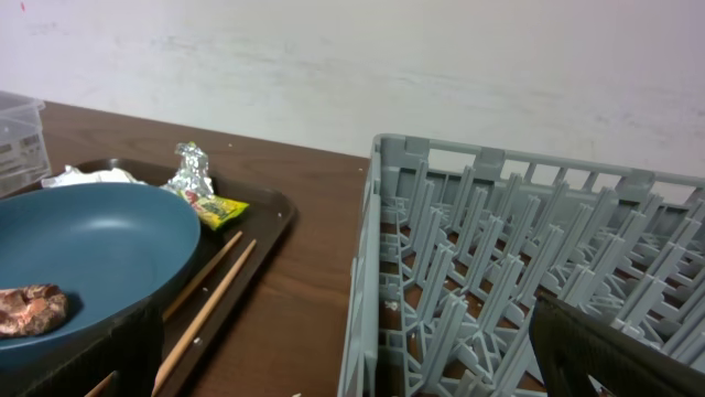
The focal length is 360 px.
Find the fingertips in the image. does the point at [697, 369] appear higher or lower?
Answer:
lower
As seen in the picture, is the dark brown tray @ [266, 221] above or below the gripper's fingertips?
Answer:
above
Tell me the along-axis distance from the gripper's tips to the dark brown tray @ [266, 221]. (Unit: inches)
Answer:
11.9 inches
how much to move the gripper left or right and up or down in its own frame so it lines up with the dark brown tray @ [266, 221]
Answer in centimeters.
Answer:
left: 10.1 centimeters, down: 13.2 centimeters
